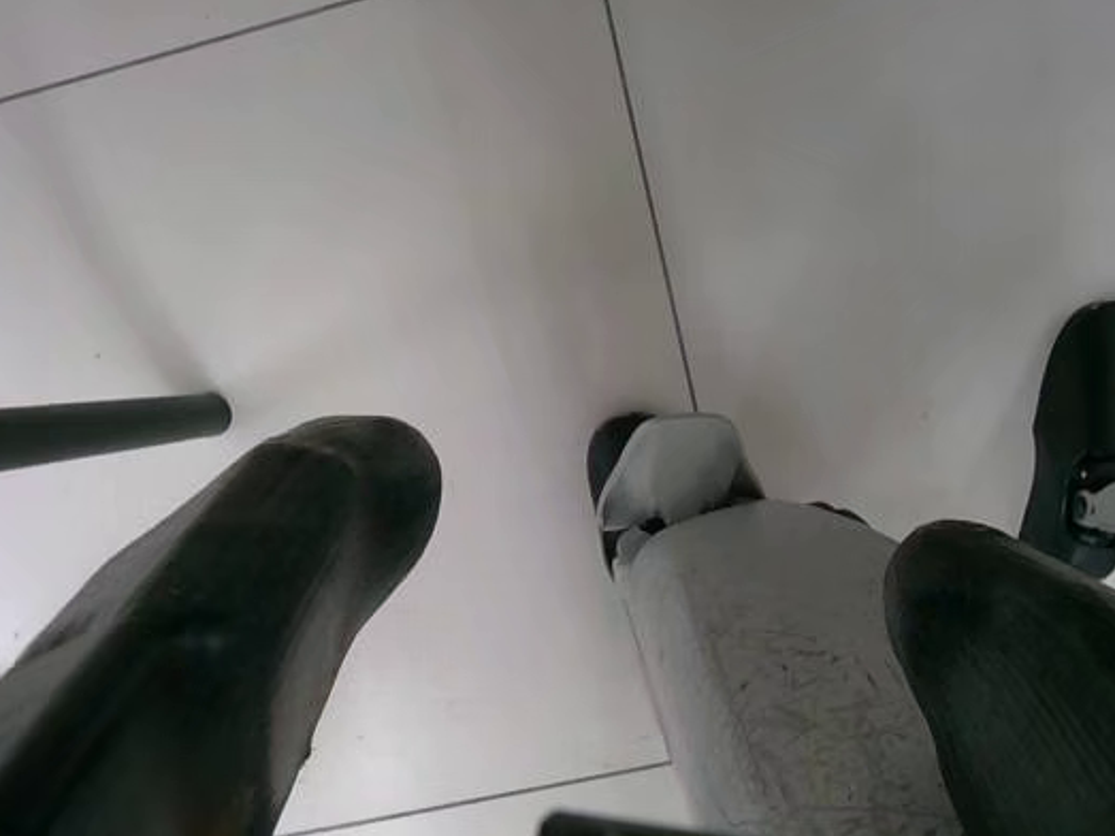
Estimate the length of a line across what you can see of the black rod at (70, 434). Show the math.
Real size ~ 2.9 cm
Endpoints: (67, 403), (73, 459)
Size in pixels = sqrt((73 - 67)**2 + (459 - 403)**2) = 56 px
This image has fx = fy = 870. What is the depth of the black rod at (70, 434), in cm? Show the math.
Depth = focal length * real size / size in pixels = 870 * 2.9 / 56 = 45.1 cm
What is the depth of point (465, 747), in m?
0.633
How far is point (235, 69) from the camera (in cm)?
55.7
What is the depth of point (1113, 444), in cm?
56.1
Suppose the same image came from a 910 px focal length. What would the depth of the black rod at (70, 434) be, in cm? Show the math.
Depth = focal length * real size / size in pixels = 910 * 2.9 / 56 = 47.1 cm
